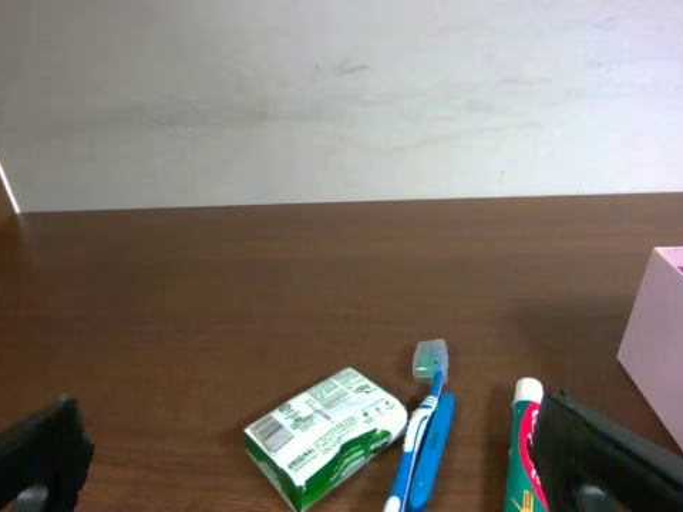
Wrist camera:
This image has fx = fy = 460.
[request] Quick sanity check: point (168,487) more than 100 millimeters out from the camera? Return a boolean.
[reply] true
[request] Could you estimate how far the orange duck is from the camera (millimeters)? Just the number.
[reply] not in view
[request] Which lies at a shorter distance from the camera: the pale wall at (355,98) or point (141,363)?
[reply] point (141,363)
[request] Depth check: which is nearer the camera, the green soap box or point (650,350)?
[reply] green soap box
